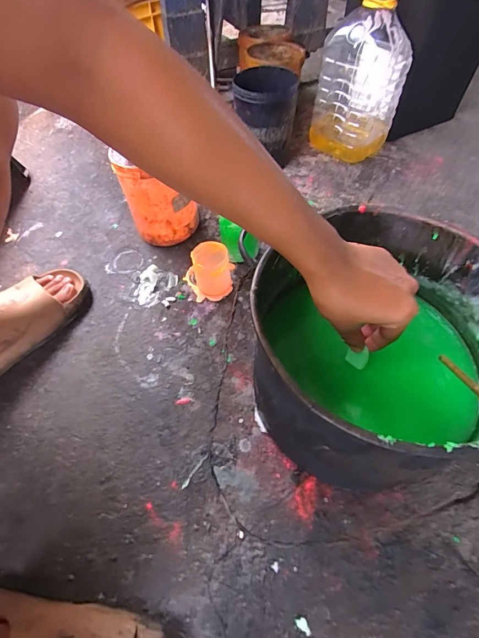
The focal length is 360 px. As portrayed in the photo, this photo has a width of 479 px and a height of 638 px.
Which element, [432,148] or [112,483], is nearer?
[112,483]

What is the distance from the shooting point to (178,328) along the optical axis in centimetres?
57.6

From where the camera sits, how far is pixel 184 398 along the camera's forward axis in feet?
1.706

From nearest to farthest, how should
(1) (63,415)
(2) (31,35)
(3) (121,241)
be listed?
(2) (31,35)
(1) (63,415)
(3) (121,241)

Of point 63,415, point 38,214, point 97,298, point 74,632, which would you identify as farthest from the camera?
point 38,214

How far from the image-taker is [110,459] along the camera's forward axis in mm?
489

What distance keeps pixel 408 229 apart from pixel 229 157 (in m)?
0.256

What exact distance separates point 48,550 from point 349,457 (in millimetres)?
373

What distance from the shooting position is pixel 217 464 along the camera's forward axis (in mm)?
477

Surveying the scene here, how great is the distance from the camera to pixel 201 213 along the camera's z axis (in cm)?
70.7

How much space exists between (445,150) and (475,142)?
0.291 feet

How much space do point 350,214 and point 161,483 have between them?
399 mm

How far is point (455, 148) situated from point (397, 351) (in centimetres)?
64.0

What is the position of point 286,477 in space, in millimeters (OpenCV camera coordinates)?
(54, 187, 471)

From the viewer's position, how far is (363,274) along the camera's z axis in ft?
1.100

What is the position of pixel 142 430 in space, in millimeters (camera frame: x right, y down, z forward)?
(-136, 146, 503)

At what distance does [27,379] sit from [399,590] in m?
0.549

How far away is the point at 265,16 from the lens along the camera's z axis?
3.100ft

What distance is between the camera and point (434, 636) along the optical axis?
402mm

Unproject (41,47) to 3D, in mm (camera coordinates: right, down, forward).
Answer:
(-116, -159, 181)

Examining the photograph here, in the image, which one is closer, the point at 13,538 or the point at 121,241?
the point at 13,538

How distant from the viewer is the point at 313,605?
0.411 m
